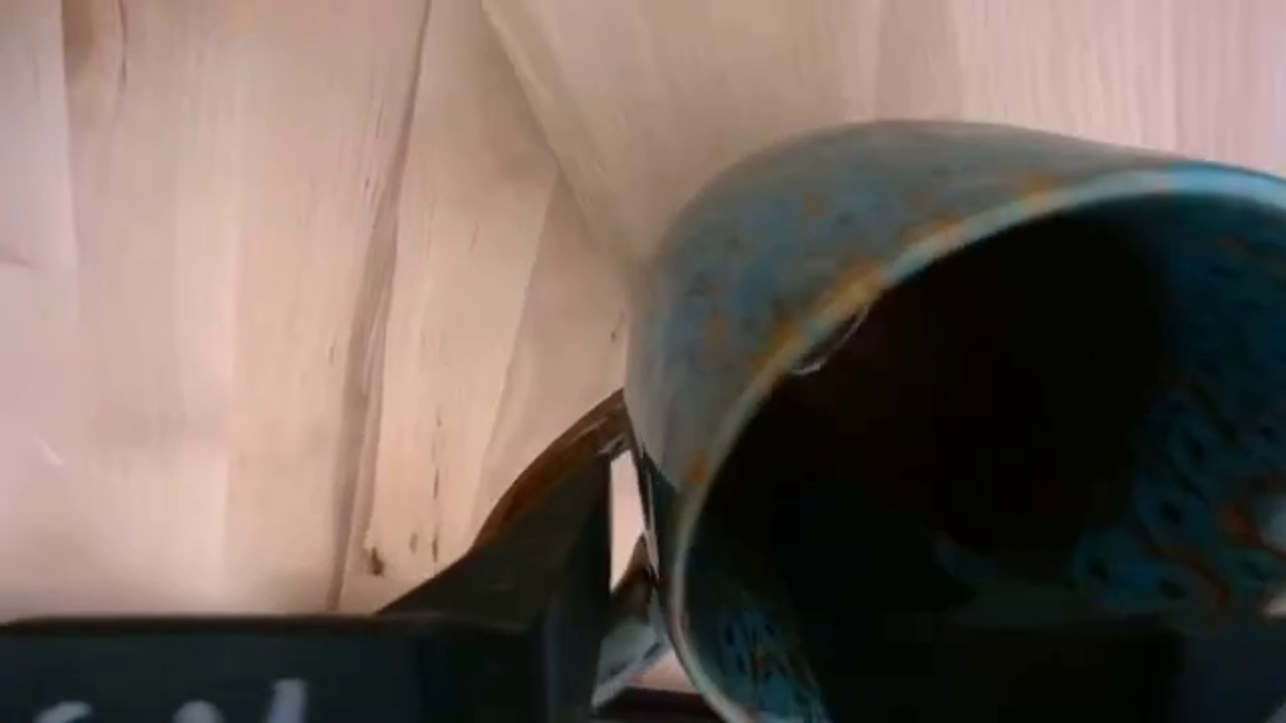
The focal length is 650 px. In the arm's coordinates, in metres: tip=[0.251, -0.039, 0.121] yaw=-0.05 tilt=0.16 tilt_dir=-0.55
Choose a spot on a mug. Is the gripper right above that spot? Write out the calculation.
Mug: pixel (1041, 424)
Where the gripper would land: (619, 262)
Gap right in the image ≈ 0.078 m
Gap up in the image ≈ -0.006 m
Image right, in the arm's axes = (cos(yaw), sin(yaw)) = (cos(-0.05), sin(-0.05)) = (0.999, -0.050)
Image up, in the arm's axes = (-sin(yaw), cos(yaw)) = (0.050, 0.999)
Move = gap right · image right + gap up · image up = 0.078 · (0.999, -0.050) + (-0.006) · (0.050, 0.999) = (0.078, -0.010) m
Target = tip + move = (0.251, -0.039) + (0.078, -0.010) = (0.329, -0.049) m
Distance to move = √(0.078² + (-0.010)²) = 0.079 m
Lined up (within 0.02 m)? 0.079 ≥ 0.02, so no
